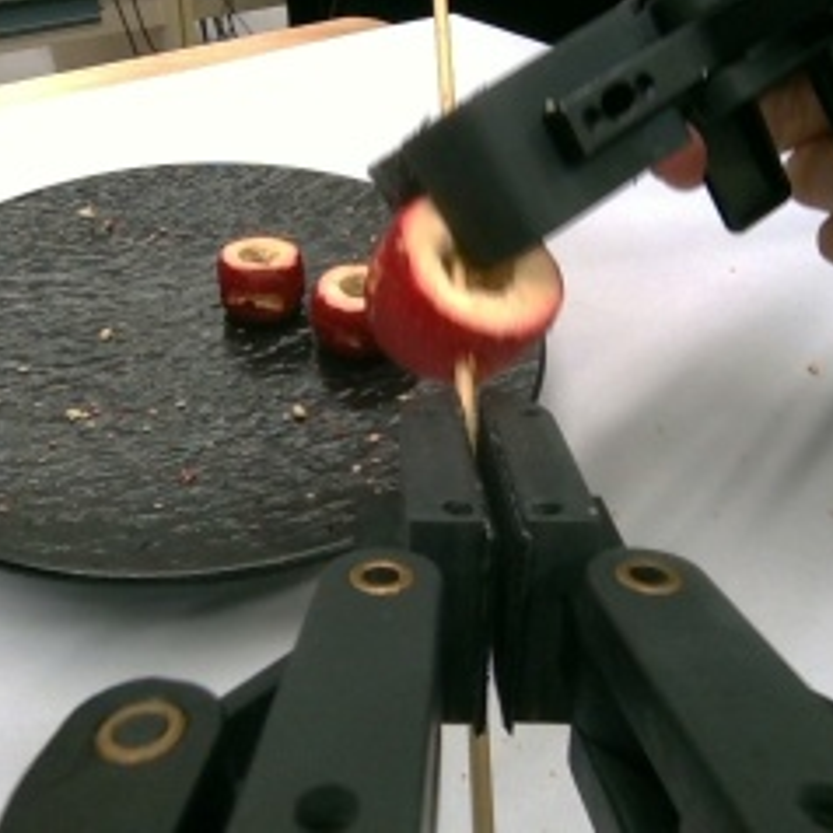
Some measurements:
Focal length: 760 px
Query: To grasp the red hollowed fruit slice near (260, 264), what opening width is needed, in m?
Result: Best guess: 0.027 meters.
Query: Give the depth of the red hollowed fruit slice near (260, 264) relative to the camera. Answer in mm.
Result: 251 millimeters, roughly.
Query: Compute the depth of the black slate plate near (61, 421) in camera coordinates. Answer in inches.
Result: Close to 8.2 inches.
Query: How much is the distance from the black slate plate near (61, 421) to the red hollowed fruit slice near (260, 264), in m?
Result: Around 0.082 meters, point to point.
